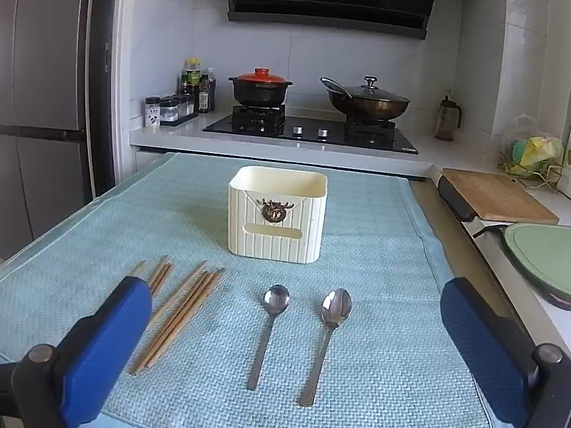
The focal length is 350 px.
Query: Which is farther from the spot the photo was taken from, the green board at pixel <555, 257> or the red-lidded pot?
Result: The red-lidded pot.
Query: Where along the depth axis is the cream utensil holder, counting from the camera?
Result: 22.0 inches.
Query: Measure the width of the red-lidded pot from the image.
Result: 8.0 inches.
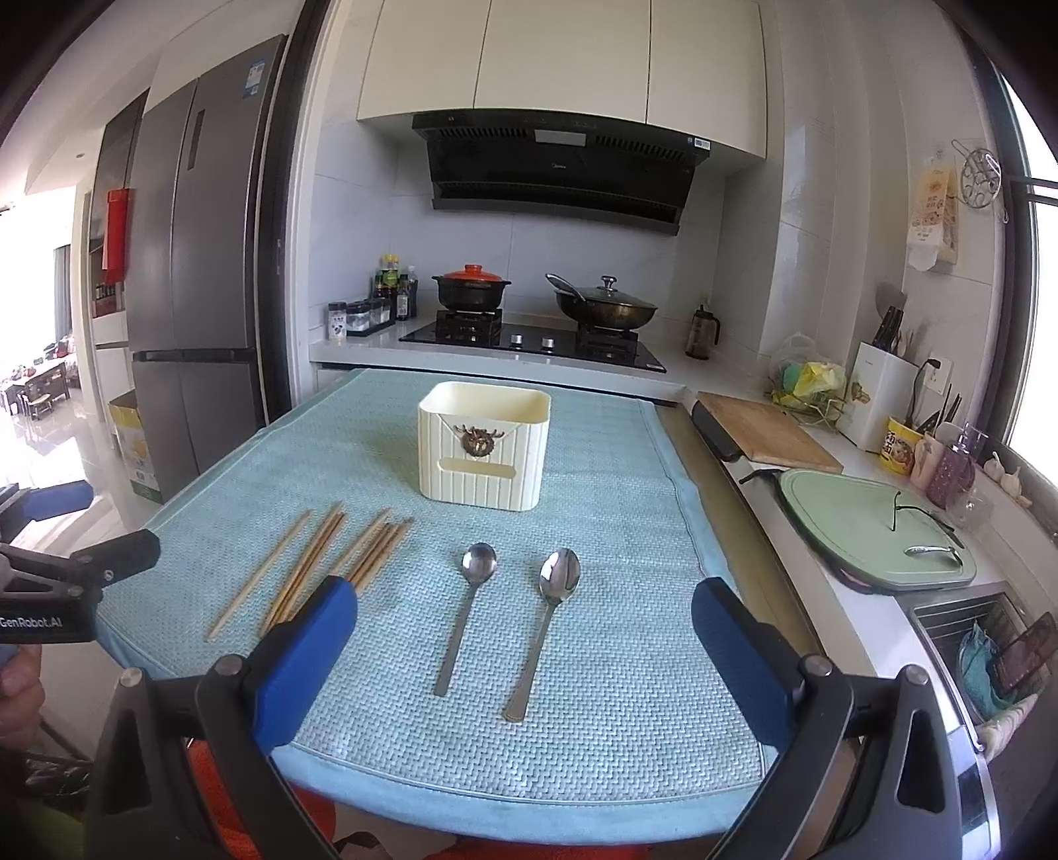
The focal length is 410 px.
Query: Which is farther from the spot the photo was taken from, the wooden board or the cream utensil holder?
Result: The wooden board.
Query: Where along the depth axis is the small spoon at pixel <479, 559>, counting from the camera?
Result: 16.2 inches.
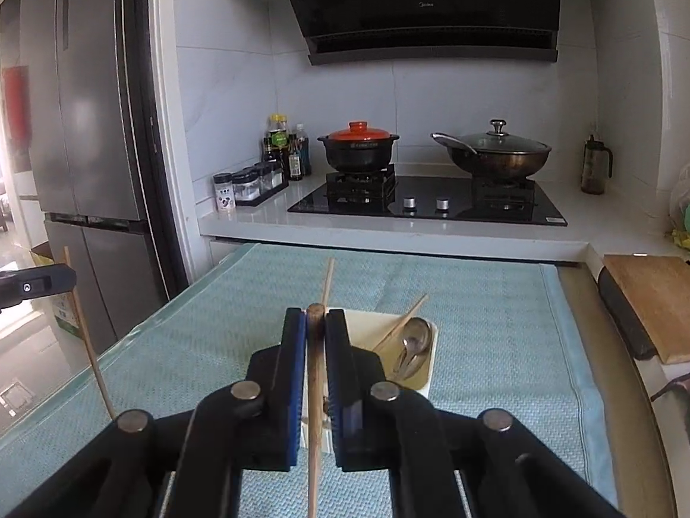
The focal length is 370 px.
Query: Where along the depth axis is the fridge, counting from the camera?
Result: 43.4 inches.
